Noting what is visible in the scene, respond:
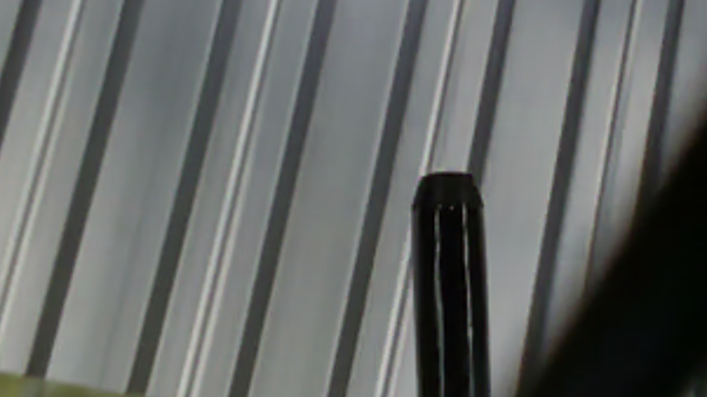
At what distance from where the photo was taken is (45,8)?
0.47m

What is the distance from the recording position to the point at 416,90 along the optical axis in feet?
1.55

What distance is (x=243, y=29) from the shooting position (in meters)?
0.47

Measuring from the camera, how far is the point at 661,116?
1.573 ft

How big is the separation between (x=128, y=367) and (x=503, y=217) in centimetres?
17.0

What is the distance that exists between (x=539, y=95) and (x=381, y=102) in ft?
0.24

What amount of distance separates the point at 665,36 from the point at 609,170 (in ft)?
0.23

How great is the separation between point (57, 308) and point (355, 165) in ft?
0.45

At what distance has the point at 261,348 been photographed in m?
0.45

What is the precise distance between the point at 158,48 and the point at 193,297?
10.8 centimetres

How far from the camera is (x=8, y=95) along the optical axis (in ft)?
1.52

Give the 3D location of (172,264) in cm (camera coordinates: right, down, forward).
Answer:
(-7.5, 2.7, 45.7)

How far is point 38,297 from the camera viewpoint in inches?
17.80

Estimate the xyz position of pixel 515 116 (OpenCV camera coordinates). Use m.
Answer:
(0.073, -0.037, 0.473)

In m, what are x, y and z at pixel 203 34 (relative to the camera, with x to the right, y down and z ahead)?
(-0.065, -0.072, 0.470)

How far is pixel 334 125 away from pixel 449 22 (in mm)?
71

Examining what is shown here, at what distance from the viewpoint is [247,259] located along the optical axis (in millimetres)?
459

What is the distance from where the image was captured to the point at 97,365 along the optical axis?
1.475 ft
